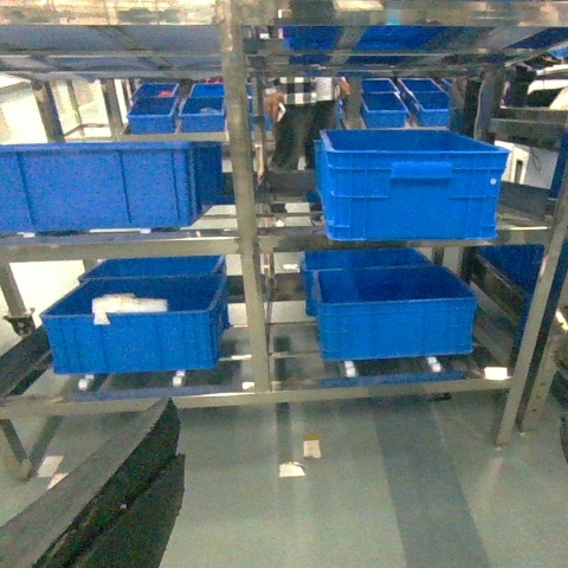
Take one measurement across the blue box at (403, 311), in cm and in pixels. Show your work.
Actual span ≈ 41.2 cm
Edges: (317, 316), (474, 308)
Span in pixels = √((474 − 317)² + (316 − 308)²) = 157 px
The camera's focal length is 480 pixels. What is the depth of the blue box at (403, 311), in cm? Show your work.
Depth = focal length × actual span ÷ span in pixels = 480 × 41.2 ÷ 157 = 126.0 cm
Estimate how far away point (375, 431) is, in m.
1.43
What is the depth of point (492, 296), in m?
1.73
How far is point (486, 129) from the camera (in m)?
1.57
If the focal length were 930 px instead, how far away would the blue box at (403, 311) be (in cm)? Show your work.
Depth = focal length × actual span ÷ span in pixels = 930 × 41.2 ÷ 157 = 244.1 cm
